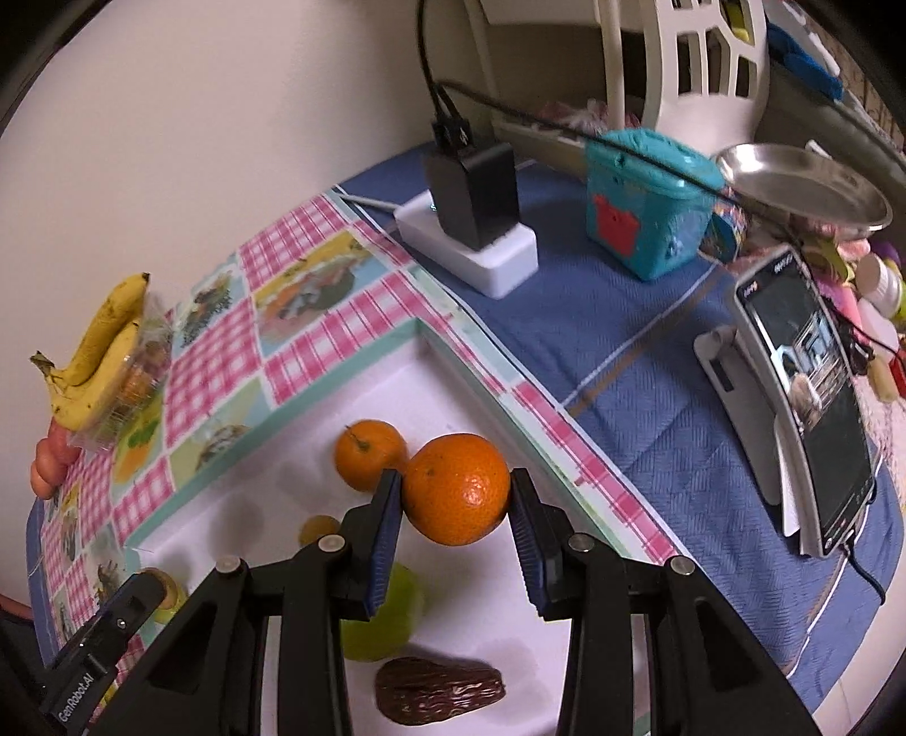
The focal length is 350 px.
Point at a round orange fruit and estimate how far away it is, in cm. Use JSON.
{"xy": [457, 479], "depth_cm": 10.6}
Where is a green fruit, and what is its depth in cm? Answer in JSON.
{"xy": [372, 640], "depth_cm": 10.9}
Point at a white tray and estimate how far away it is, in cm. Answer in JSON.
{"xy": [479, 614], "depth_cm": 13.4}
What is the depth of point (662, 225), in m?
0.164
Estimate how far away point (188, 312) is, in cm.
32.7
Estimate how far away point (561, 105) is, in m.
0.314
